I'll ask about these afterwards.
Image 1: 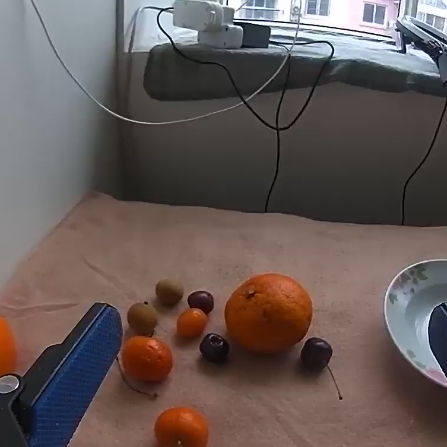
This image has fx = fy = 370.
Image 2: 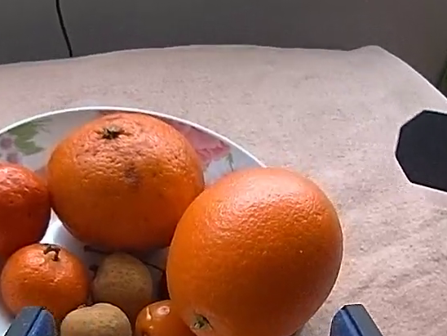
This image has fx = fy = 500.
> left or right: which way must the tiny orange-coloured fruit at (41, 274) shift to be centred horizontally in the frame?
Right
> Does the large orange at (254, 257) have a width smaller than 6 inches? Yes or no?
Yes
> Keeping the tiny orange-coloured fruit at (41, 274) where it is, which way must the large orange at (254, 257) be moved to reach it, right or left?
Left
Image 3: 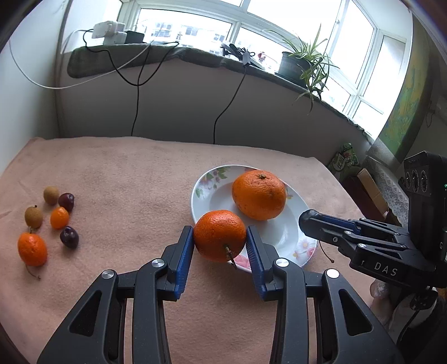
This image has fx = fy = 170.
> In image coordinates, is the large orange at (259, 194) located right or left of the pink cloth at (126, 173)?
Right
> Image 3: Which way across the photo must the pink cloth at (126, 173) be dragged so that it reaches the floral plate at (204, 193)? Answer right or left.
Right
